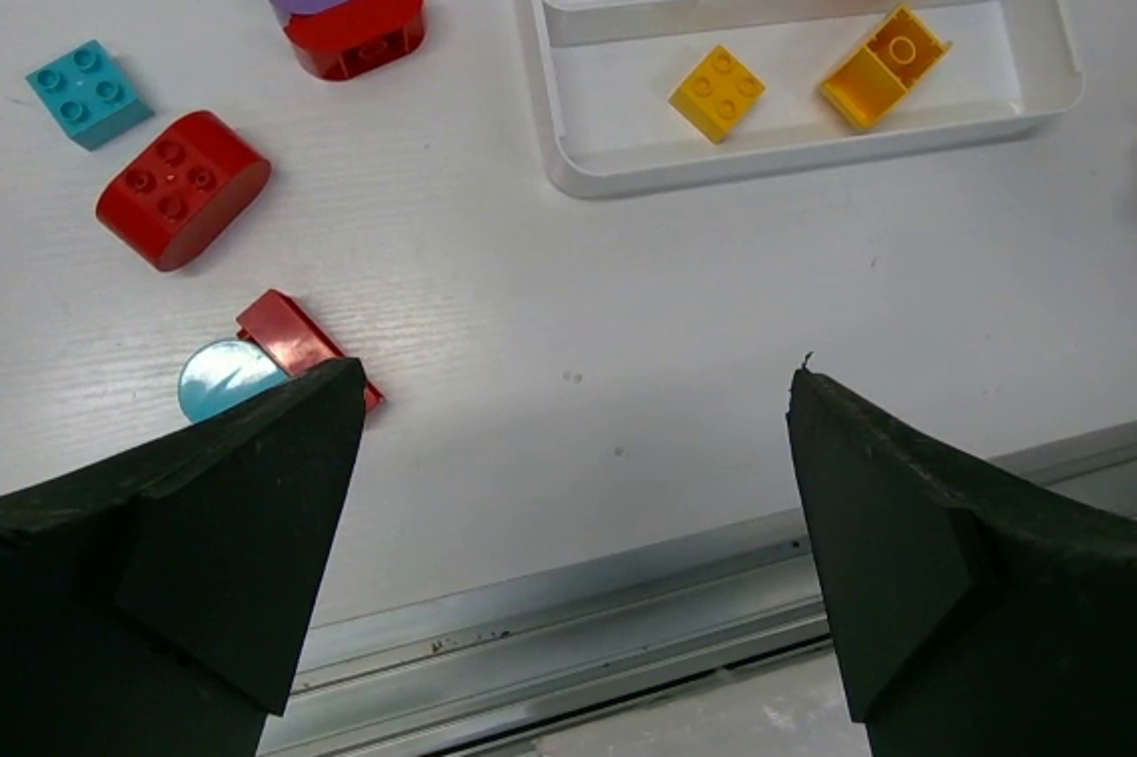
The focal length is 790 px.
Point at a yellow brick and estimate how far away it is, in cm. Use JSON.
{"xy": [720, 88], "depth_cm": 37.2}
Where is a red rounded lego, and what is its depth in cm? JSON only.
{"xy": [188, 186], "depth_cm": 30.6}
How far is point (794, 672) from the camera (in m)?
0.361
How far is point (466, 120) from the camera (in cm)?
36.8
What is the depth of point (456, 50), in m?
0.371
